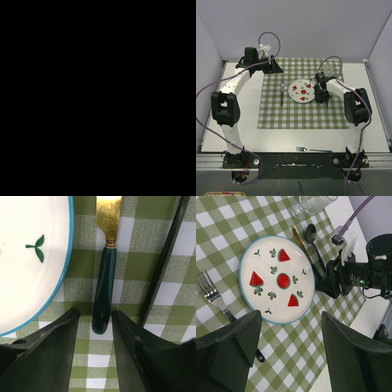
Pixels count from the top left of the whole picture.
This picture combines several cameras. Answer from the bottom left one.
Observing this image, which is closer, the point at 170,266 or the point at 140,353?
the point at 140,353

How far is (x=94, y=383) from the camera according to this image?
0.214 meters

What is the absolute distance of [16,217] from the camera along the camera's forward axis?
9.8 centimetres

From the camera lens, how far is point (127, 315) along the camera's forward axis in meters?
0.153

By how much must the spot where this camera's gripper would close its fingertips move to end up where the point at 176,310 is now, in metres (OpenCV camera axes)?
(0.078, -0.002, 0.002)

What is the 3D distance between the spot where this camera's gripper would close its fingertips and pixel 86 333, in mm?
28

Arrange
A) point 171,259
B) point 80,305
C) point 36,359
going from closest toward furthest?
1. point 36,359
2. point 171,259
3. point 80,305

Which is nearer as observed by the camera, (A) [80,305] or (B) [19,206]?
(B) [19,206]

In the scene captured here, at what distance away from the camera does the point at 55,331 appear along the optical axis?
0.294 ft

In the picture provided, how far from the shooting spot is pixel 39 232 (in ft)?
0.335

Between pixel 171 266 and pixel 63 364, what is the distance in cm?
10.6

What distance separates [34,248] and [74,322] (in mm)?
62

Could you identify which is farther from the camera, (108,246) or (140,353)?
(108,246)

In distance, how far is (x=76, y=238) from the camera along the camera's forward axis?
4.48 inches

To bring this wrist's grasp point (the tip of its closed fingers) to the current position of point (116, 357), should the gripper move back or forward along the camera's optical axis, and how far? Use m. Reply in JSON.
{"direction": "back", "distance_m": 0.032}

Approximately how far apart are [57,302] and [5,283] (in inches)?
1.75

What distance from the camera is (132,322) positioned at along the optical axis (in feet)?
0.354

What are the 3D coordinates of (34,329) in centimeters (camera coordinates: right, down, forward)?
(-6.4, 3.6, 16.0)

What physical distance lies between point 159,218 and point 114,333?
0.091m

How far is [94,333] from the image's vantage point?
0.165 meters

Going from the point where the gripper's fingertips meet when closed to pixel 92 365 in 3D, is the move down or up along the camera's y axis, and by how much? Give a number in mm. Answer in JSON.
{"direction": "down", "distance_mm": 68}

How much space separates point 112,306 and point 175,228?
0.079m

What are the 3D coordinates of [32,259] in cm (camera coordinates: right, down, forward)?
(-4.6, -2.4, 11.2)

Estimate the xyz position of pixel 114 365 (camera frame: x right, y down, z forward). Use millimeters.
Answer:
(20, 86, 194)

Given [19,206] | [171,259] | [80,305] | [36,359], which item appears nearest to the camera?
[36,359]

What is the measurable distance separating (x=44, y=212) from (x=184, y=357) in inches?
4.00

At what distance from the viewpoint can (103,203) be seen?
100mm
